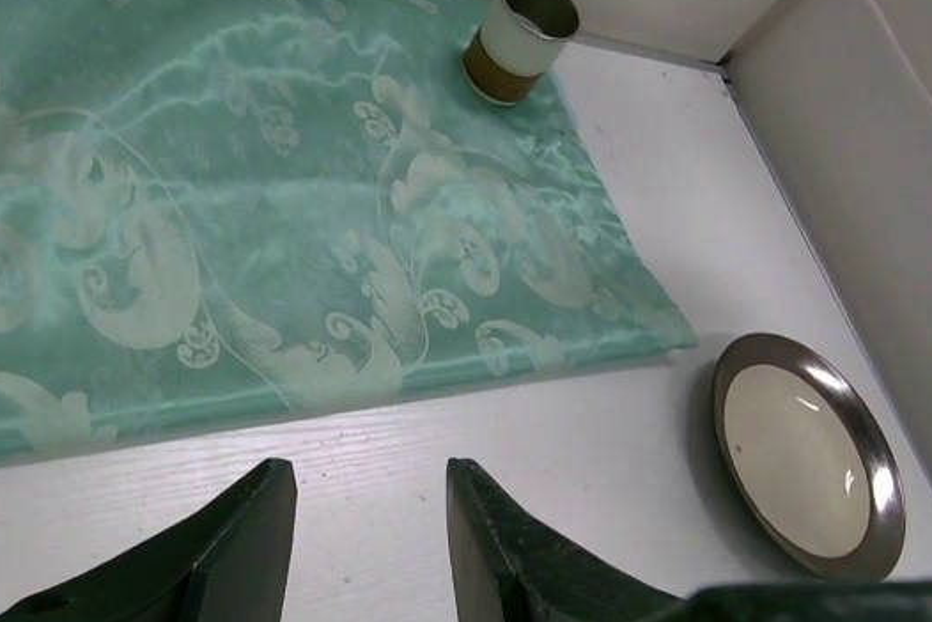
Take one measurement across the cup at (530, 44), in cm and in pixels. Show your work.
Real size ≈ 6.9 cm
Endpoints: (483, 20), (556, 58)
Apparent size = √((556 − 483)² + (58 − 20)²) = 82 px
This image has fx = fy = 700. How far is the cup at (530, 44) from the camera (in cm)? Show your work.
Distance from the camera = focal length × real size ÷ apparent size = 700 × 6.9 ÷ 82 = 58.9 cm
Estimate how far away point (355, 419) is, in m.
0.436
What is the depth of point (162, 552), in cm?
9.2
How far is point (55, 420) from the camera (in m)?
0.355
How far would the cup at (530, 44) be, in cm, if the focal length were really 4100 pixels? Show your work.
Distance from the camera = focal length × real size ÷ apparent size = 4100 × 6.9 ÷ 82 = 345.0 cm
